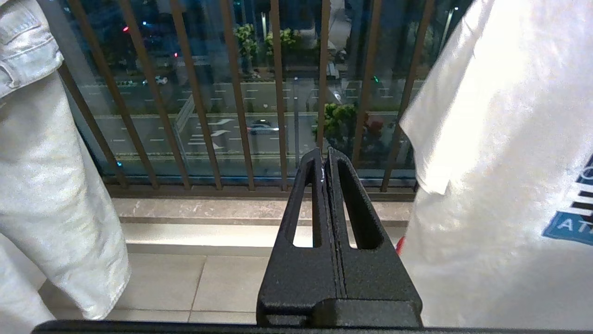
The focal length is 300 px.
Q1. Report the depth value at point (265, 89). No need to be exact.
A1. Around 0.93 m.

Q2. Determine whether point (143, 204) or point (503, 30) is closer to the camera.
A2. Point (503, 30).

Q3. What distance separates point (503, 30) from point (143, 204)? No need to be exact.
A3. Around 1.19 m.

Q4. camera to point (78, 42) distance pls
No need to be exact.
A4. Around 0.86 m.

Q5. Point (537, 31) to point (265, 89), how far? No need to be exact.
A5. Around 0.70 m.

